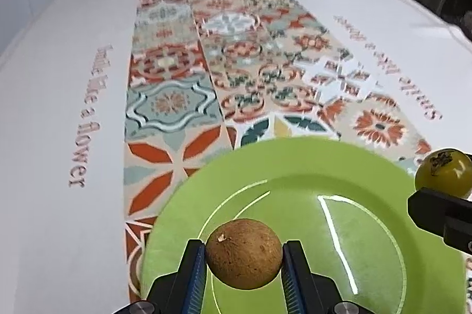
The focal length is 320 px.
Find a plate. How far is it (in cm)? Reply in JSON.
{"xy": [379, 210], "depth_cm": 22.8}
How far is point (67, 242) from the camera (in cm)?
22.6
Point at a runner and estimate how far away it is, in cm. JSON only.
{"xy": [184, 84], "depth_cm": 35.5}
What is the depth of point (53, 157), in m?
0.287
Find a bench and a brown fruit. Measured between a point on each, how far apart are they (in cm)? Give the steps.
Bench: at (27, 147), depth ≈ 29.9 cm
Brown fruit: at (243, 253), depth ≈ 9.9 cm
Difference across the image ≈ 24.4 cm
Depth difference = 29.9 - 9.9 = 20.0 cm
Straight-line distance = sqrt(difference across the image^2 + depth difference^2) = sqrt(24.4^2 + 20.0^2) = 31.5 cm
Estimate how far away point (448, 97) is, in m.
0.339
